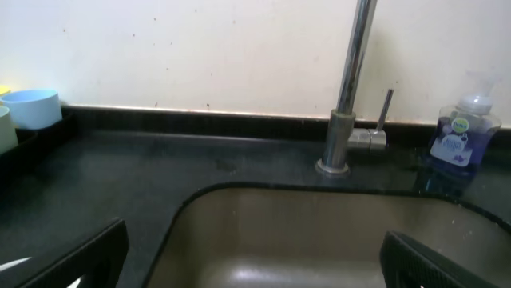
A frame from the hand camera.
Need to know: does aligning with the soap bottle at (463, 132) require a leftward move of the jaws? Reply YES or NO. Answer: NO
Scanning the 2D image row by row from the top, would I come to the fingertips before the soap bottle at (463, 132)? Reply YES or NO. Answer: NO
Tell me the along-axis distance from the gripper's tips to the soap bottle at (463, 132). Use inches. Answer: 11.3 inches
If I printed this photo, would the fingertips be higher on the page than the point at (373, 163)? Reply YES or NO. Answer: NO
